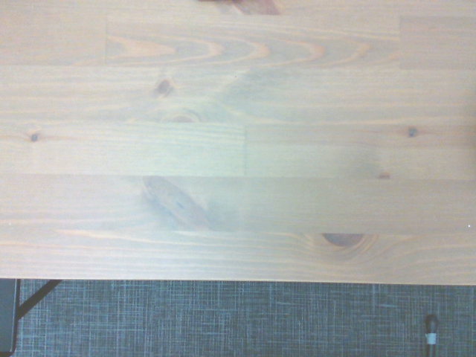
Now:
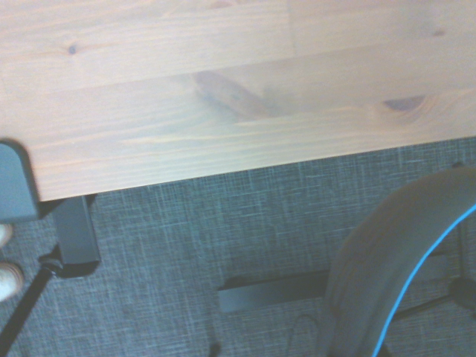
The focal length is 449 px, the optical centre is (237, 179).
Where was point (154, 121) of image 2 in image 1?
[95, 215]
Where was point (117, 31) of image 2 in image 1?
[80, 127]
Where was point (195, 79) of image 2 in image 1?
[144, 182]
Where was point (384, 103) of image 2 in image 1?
[323, 235]
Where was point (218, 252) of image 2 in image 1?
out of view
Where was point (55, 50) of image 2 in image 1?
[17, 134]
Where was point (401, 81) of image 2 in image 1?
[341, 218]
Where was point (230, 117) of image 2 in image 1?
[172, 224]
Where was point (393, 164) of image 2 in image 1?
[364, 305]
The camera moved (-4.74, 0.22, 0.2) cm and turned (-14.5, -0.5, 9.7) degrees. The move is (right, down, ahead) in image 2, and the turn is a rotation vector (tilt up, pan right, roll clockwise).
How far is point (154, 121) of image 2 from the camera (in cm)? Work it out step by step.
Match in image 1: (95, 215)
Lens distortion: small
Corrected for the turn = (95, 215) rotated by (14.5, 0.5, -9.7) degrees = (97, 125)
Disparity in x = 97 - 154 = -57 px
Pixels from centre = 97 - 237 = -140 px
Depth = (focal length * move right - pixels from centre * move ahead) / disparity = (449 * (-4.74) - (-140) * 0.2) / (-57) = (-2128.26 - (-28)) / (-57) = -2100.26 / (-57) = 36.8 cm
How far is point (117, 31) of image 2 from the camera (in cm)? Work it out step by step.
Match in image 1: (80, 127)
Lens distortion: small
Corrected for the turn = (80, 127) rotated by (14.5, 0.5, -9.7) degrees = (59, 36)
Disparity in x = 59 - 117 = -58 px
Pixels from centre = 59 - 237 = -178 px
Depth = (focal length * move right - pixels from centre * move ahead) / disparity = (449 * (-4.74) - (-178) * 0.2) / (-58) = (-2128.26 - (-35.6)) / (-58) = -2092.66 / (-58) = 36.1 cm
